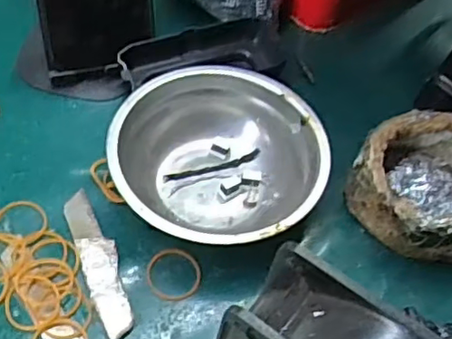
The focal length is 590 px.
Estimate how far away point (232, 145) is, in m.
0.340
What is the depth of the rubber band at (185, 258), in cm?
34.8
